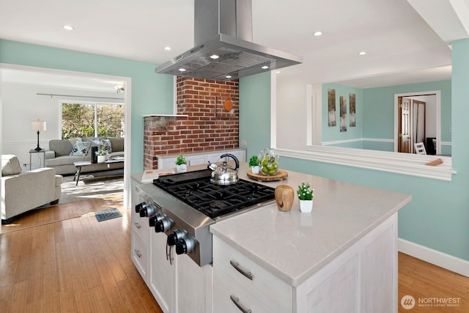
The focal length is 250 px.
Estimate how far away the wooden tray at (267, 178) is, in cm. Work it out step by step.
Endpoints: (247, 176), (288, 175)
True span ≈ 32.1 cm
Span in the image = sqrt((288 - 247)^2 + (176 - 175)^2) = 41 px
Distance from the camera = focal length * true span / span in the image = 250 * 32.1 / 41 = 195.7 cm
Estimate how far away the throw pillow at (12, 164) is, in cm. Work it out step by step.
Endpoints: (11, 154), (11, 175)
True span ≈ 27.8 cm
Span in the image = 175 - 154 = 21 px
Distance from the camera = focal length * true span / span in the image = 250 * 27.8 / 21 = 331.0 cm
